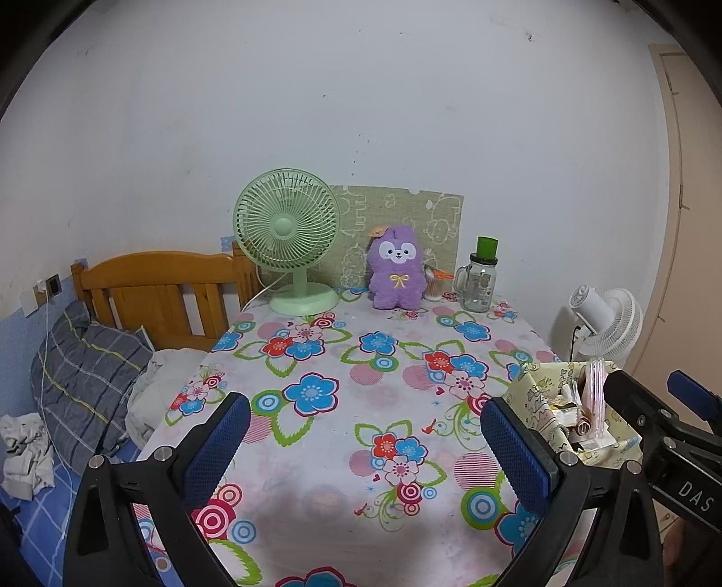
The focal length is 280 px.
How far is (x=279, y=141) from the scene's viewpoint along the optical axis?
24.14 inches

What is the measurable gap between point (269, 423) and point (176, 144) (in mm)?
835

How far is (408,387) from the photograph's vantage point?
1.387 ft

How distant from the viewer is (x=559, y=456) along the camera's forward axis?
6.3 centimetres

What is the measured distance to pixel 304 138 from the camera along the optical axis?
61.4cm

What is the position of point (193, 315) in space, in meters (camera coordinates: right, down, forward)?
(-0.582, 0.002, 0.821)

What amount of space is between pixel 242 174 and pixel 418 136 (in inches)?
19.29

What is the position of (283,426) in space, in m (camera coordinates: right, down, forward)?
(-0.108, 0.148, 0.340)

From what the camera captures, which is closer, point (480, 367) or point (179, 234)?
point (480, 367)

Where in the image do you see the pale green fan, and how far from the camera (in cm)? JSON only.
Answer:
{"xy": [289, 239], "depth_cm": 51.0}

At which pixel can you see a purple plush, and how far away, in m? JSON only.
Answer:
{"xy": [397, 270], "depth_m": 0.655}

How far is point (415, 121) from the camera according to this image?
59.6 centimetres

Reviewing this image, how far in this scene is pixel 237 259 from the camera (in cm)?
71.6

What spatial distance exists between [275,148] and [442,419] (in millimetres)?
736

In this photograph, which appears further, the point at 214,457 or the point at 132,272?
the point at 132,272

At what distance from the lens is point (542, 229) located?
71.6 cm

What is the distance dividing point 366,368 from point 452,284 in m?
0.46

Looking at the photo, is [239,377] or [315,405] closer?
[315,405]

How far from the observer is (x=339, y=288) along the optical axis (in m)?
0.78

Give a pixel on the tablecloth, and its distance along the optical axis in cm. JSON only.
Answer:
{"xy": [361, 398], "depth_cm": 40.0}
